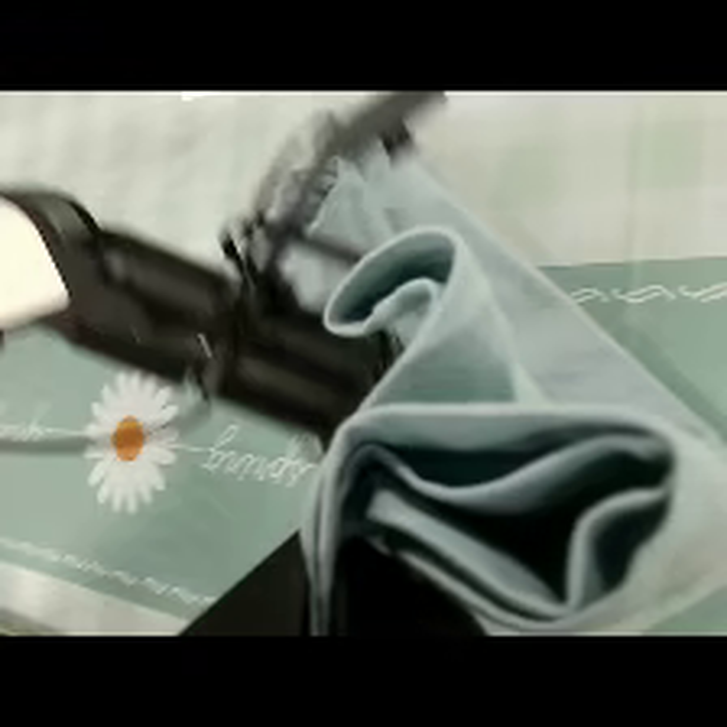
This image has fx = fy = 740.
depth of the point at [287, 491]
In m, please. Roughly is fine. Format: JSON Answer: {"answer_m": 0.53}
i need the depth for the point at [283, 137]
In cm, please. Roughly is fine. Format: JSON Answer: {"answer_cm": 57}
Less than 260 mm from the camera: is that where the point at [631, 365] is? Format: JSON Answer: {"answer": false}
